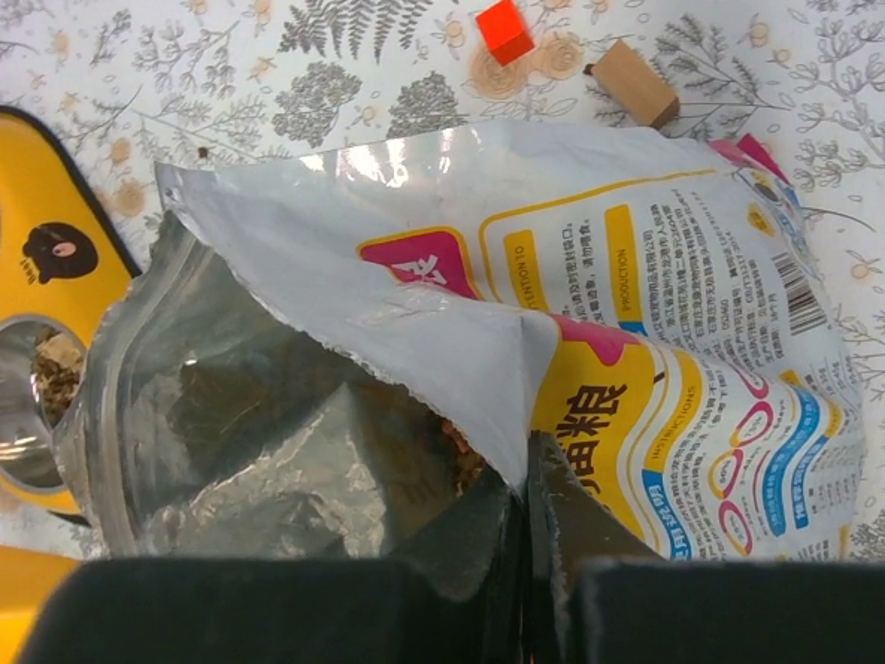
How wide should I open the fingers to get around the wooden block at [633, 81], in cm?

3 cm

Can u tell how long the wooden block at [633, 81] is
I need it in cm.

5 cm

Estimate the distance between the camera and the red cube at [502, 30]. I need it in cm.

39 cm

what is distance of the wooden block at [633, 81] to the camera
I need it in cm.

37 cm

